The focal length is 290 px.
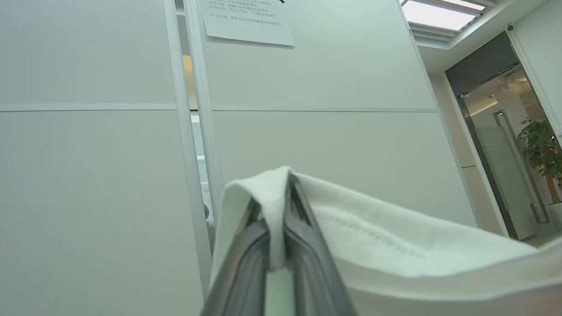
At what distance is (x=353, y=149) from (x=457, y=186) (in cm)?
47.2

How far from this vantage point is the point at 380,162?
973 mm

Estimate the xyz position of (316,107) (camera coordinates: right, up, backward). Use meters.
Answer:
(0.120, 0.165, -0.937)

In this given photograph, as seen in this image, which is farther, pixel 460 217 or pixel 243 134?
pixel 460 217

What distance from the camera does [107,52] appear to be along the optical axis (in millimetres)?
691

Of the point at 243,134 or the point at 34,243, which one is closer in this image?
the point at 34,243

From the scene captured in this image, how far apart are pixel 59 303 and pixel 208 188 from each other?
37.0 centimetres

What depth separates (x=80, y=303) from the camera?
0.523m

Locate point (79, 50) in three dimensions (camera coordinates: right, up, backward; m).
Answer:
(-0.475, 0.257, -0.663)

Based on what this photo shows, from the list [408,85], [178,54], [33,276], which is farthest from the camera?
[408,85]

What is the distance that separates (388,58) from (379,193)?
22.52 inches

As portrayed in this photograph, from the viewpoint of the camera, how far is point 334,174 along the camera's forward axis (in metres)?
0.881

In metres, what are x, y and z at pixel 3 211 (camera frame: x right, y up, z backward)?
(-0.530, -0.101, -0.514)

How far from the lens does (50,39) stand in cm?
64.2

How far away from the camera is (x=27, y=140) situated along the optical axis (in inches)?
22.45

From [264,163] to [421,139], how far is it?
0.648 metres

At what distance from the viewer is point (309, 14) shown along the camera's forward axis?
1.056 m

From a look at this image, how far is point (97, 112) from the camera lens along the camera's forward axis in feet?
2.115

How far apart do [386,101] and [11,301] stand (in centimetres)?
116.3

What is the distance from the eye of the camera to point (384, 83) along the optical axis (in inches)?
43.63

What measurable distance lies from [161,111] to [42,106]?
0.807 ft

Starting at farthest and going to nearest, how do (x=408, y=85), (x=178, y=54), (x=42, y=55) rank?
(x=408, y=85) → (x=178, y=54) → (x=42, y=55)

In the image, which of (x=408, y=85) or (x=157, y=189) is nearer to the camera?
(x=157, y=189)
